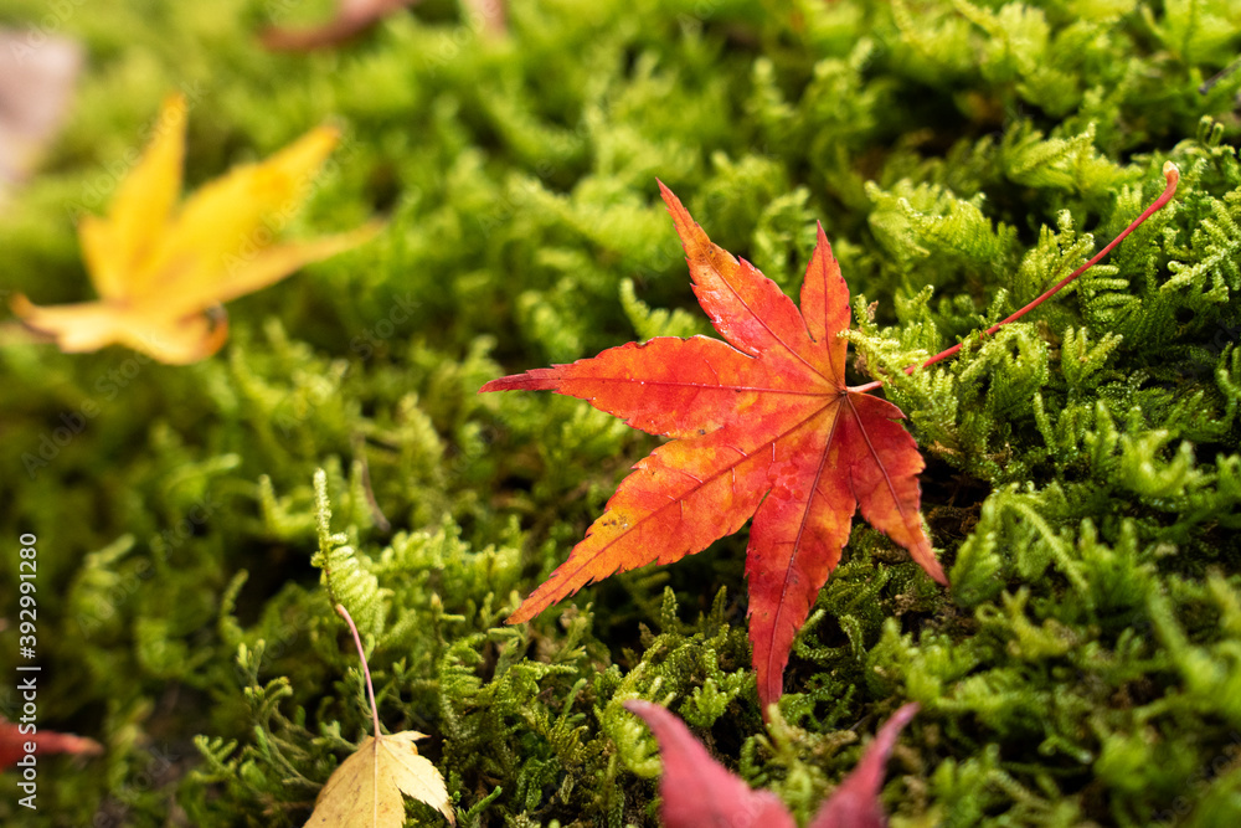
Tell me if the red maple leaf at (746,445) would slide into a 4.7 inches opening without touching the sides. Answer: Yes.
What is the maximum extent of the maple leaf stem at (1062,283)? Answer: 1.6 inches.
